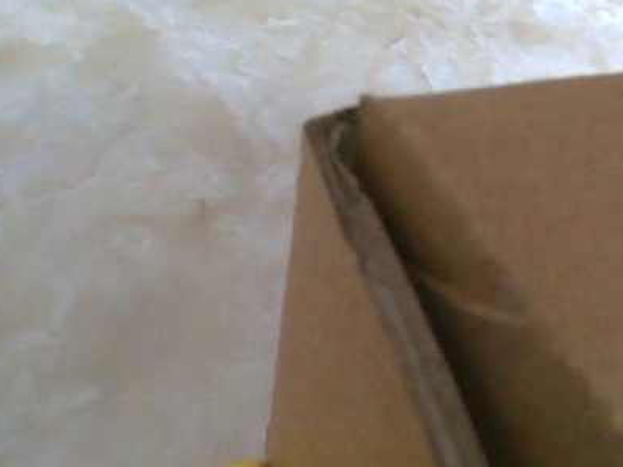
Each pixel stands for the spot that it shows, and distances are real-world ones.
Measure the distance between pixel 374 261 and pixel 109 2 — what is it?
0.32 meters

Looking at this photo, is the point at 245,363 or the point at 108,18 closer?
the point at 245,363

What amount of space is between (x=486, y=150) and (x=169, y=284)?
0.567 feet

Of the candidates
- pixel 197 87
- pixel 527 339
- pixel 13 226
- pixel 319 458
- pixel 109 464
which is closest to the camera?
pixel 527 339

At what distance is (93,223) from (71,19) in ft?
0.45

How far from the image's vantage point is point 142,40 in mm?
314

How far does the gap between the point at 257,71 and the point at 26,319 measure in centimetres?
16.3

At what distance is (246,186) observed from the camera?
255mm

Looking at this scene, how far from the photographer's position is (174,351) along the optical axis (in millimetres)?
202

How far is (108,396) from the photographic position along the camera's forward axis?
0.619 feet

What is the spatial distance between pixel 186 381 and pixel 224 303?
0.105ft

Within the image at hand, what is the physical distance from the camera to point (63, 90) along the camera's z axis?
0.28 m

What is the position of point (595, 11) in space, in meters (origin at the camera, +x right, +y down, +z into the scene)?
(0.189, -0.147, 0.405)

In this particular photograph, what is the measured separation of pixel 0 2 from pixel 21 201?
138 mm

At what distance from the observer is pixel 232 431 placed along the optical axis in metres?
0.19

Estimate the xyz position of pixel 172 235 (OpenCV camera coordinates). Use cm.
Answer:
(-5.1, 0.1, 23.4)

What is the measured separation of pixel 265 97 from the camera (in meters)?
0.30

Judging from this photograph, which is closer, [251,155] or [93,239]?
[93,239]

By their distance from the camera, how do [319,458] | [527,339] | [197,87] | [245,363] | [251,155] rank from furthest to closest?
[197,87]
[251,155]
[245,363]
[319,458]
[527,339]

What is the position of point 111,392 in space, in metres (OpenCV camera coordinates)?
(-0.060, 0.048, 0.190)

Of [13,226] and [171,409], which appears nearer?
[171,409]

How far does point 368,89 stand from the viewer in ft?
1.02

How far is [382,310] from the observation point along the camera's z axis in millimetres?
58
